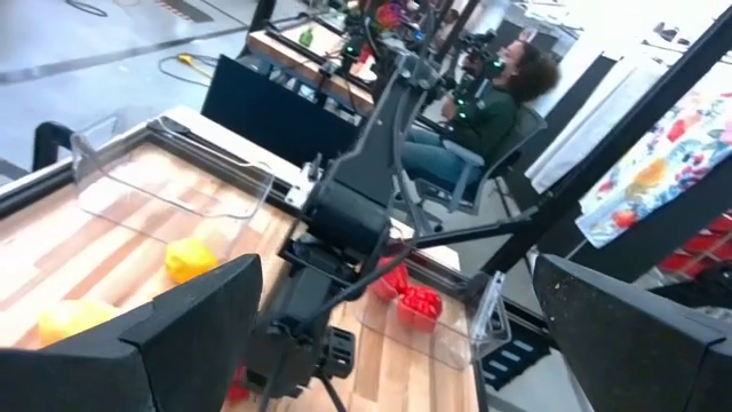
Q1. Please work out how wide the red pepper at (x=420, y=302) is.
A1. About 2.7 in.

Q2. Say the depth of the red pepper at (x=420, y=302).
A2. Roughly 24.4 in.

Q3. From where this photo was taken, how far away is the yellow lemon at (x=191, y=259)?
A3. The yellow lemon at (x=191, y=259) sits about 19.7 in away.

